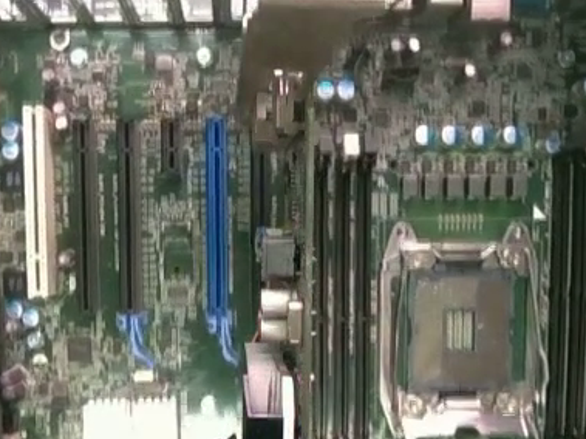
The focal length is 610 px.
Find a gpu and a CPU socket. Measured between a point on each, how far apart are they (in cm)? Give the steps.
Gpu: pixel (266, 416), depth ≈ 13.2 cm
CPU socket: pixel (455, 323), depth ≈ 29.3 cm
Offset across the image ≈ 9.8 cm
Depth offset = 29.3 - 13.2 = 16.1 cm
Total distance = √(offset across the image² + depth offset²) = √(9.8² + 16.1²) = 18.8 cm
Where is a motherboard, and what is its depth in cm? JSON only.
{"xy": [166, 207], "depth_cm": 28.8}
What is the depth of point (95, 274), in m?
0.29
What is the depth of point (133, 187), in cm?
27.7
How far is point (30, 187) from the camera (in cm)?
27.3
